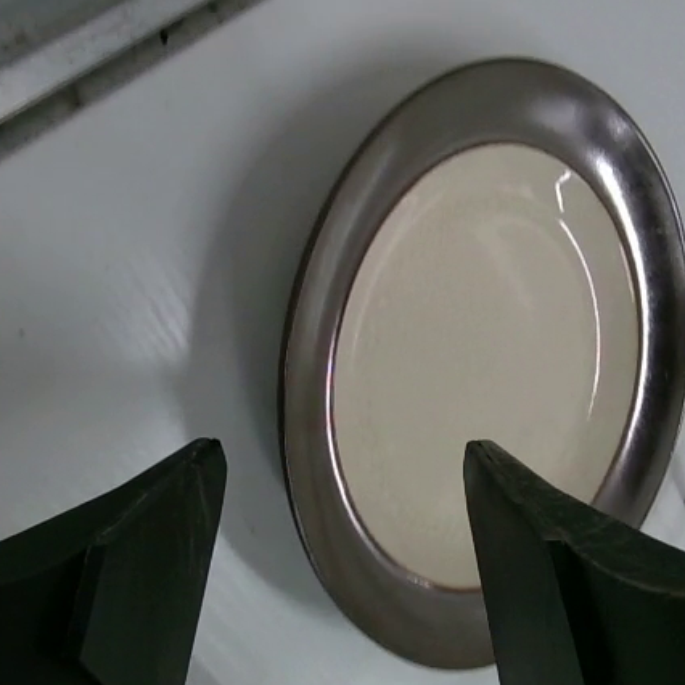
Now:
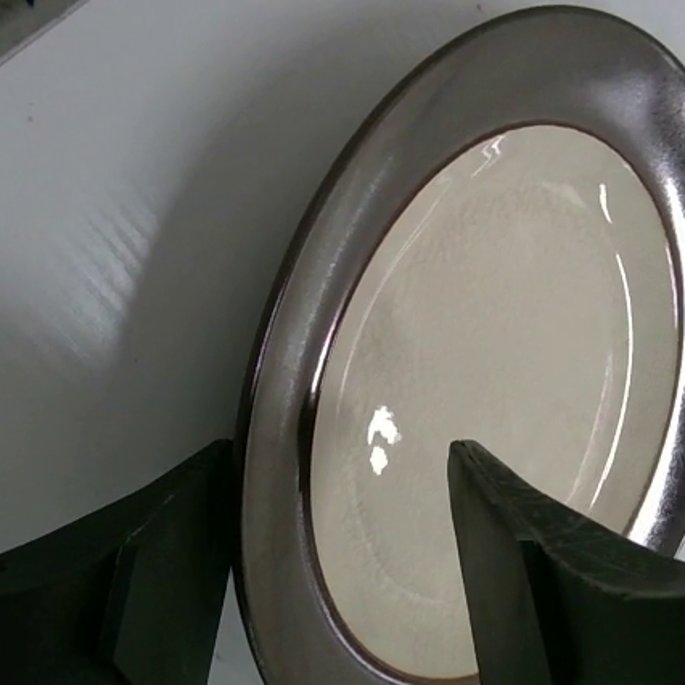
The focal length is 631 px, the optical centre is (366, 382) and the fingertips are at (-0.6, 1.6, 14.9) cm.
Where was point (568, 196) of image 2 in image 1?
[533, 201]
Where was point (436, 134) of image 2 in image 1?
[412, 154]
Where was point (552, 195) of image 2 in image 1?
[520, 197]
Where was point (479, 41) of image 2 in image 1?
[441, 85]
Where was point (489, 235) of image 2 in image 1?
[463, 233]
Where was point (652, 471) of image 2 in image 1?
[619, 450]
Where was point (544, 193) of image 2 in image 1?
[507, 199]
